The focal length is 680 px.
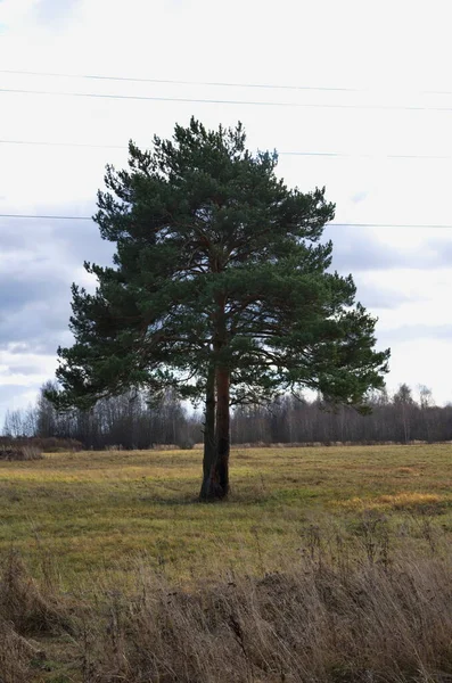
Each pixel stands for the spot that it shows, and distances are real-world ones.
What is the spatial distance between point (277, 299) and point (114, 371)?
5249mm

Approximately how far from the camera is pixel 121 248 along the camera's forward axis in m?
21.9

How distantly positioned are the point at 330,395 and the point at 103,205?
9983mm

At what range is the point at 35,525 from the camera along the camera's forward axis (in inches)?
661

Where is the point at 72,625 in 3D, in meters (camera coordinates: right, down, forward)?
(-1.52, 2.80, 6.74)

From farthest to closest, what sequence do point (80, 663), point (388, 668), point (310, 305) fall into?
1. point (310, 305)
2. point (80, 663)
3. point (388, 668)

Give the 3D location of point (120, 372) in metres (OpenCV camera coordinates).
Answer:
(-3.03, 0.90, 19.55)

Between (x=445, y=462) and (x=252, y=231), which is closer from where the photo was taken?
(x=252, y=231)

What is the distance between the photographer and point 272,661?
17.2ft

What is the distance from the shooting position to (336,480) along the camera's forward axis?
28.8 m

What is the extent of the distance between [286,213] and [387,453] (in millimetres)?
37860

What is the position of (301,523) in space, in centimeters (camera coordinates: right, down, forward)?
(172, 417, 1568)

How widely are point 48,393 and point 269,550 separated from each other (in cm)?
1181

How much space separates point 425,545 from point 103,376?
38.8ft

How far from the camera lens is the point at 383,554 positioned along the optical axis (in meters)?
7.88

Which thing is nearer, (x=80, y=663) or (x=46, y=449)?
(x=80, y=663)

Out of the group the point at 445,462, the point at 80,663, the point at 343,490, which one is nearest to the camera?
the point at 80,663

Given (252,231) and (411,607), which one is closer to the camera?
(411,607)

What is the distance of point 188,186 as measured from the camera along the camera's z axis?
2106 centimetres

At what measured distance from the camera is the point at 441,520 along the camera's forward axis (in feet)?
49.9

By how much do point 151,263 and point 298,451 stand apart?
1884 inches

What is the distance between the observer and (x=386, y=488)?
968 inches

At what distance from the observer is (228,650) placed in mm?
5141
